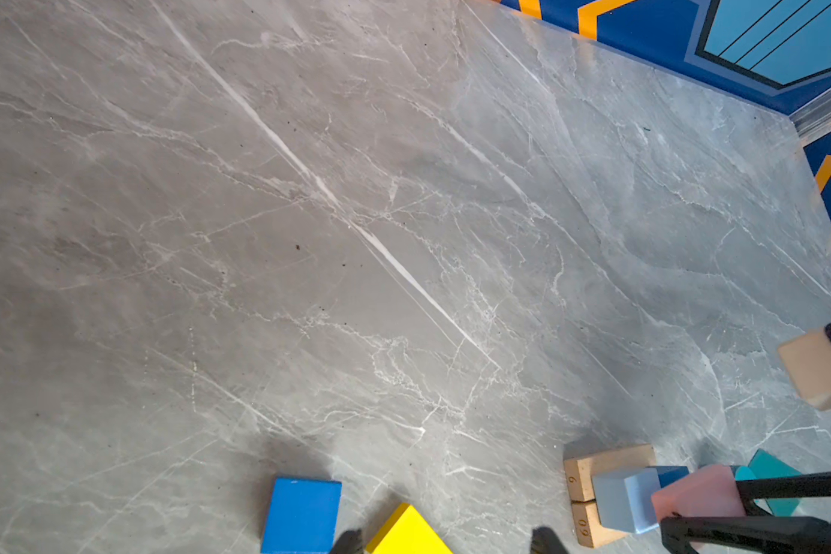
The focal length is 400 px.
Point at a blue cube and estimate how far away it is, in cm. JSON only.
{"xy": [304, 500], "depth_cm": 18.4}
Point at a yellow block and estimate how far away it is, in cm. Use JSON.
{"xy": [409, 550], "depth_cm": 21.1}
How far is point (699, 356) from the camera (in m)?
0.38
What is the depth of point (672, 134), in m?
0.46
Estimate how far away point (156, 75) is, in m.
0.23
